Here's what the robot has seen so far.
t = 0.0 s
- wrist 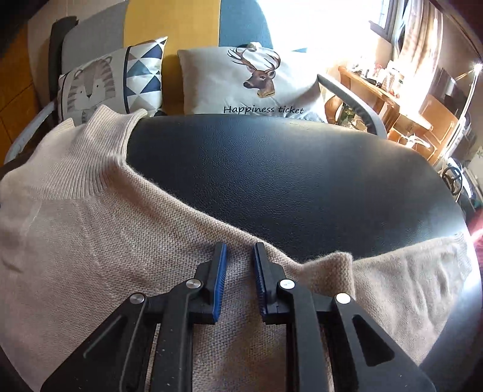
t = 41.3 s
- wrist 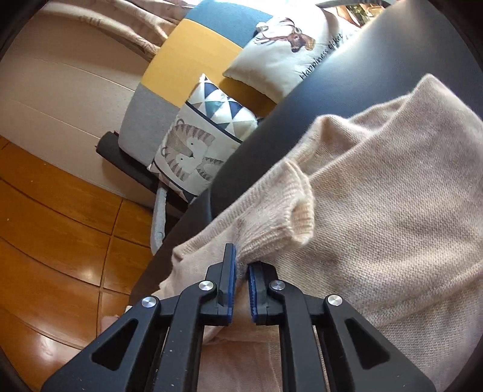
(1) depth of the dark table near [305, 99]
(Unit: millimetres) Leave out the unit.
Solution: 224
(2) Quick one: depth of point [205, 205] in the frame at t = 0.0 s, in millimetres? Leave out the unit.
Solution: 144
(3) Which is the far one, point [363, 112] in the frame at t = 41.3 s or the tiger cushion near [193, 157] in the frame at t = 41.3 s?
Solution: tiger cushion near [193, 157] in the frame at t = 41.3 s
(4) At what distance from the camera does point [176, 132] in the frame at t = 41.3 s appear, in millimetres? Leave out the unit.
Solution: 688
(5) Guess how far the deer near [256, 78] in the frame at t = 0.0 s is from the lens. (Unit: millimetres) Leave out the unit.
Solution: 476
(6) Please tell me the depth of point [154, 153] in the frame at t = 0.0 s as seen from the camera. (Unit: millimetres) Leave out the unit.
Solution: 176
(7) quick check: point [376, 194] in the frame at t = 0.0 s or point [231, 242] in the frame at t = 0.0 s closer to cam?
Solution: point [231, 242] in the frame at t = 0.0 s
